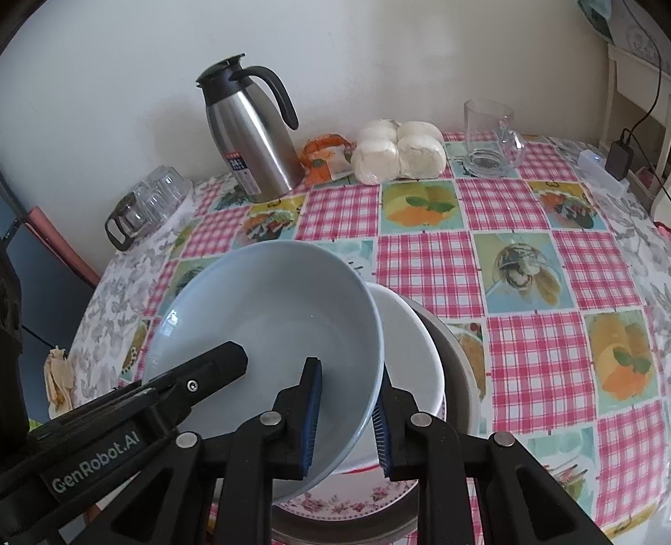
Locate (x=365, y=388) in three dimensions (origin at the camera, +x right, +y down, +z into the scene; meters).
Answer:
(0.011, 0.041, 0.091)

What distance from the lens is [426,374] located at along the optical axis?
0.13 m

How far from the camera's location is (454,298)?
27.8 cm

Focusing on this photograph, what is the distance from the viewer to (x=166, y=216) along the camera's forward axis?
58.0cm

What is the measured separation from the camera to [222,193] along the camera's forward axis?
57.6 cm

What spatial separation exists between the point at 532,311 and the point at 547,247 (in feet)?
0.33

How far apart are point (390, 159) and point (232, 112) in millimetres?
260

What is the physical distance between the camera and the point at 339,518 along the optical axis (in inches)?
5.26

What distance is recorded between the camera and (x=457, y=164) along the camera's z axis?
0.42 m

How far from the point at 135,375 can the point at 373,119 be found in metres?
0.67

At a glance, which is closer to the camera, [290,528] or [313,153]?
[290,528]

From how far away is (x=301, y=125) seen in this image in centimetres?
56.5

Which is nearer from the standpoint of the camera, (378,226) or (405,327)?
(405,327)

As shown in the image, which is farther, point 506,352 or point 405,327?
point 506,352

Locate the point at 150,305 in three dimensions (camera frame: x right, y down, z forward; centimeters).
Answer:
(-33.5, 5.4, 41.9)

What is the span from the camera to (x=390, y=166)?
1.300ft

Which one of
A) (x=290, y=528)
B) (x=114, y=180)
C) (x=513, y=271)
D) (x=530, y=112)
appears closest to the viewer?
(x=290, y=528)

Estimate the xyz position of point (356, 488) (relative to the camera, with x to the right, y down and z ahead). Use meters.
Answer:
(0.015, 0.162, 0.162)

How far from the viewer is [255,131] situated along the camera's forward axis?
39.8cm

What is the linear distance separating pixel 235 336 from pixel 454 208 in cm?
33.0

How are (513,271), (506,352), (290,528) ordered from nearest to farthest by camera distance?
(290,528) < (506,352) < (513,271)

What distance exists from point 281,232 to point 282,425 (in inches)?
14.83

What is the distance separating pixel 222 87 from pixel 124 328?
45.9 centimetres
